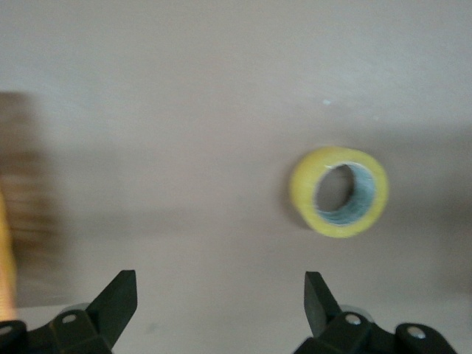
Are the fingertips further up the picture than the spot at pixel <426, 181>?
No.
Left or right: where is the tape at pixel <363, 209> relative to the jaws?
From what I can see, right.
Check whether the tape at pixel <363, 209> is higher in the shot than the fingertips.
Yes.
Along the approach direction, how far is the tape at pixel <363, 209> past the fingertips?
Around 0.206 m forward.
